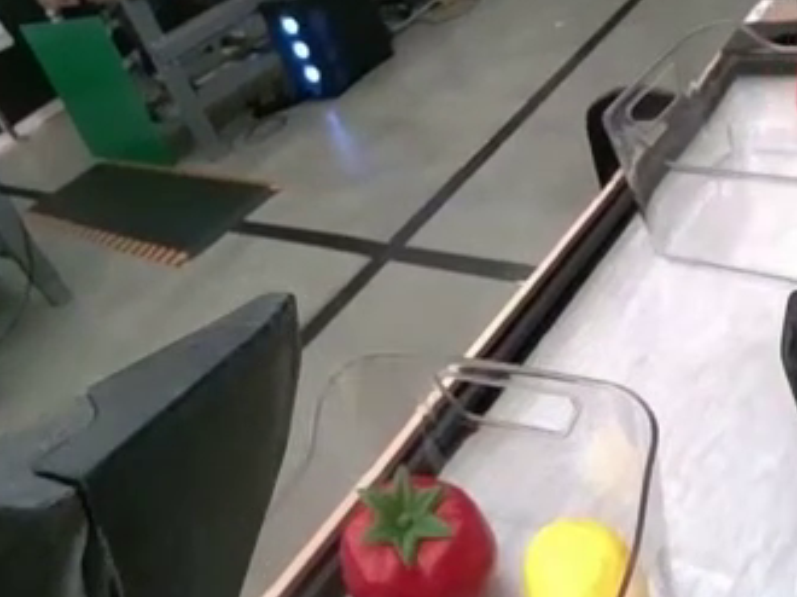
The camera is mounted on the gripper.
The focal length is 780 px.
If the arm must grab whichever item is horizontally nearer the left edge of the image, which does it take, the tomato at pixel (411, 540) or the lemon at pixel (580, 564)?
the tomato

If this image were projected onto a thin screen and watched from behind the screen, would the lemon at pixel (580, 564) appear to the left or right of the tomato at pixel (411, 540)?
left

